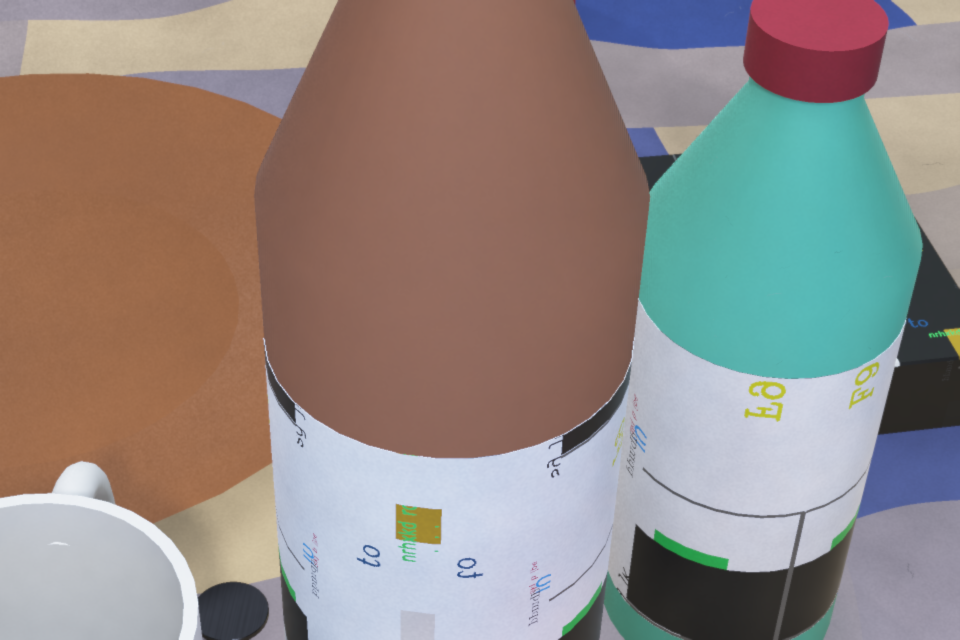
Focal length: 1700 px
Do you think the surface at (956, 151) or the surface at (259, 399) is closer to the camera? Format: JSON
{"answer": "surface at (259, 399)"}
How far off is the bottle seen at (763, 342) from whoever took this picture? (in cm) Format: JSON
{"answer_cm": 38.9}
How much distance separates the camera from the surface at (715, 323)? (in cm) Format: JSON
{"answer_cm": 39.2}
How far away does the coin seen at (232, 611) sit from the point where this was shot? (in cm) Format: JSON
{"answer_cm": 48.1}
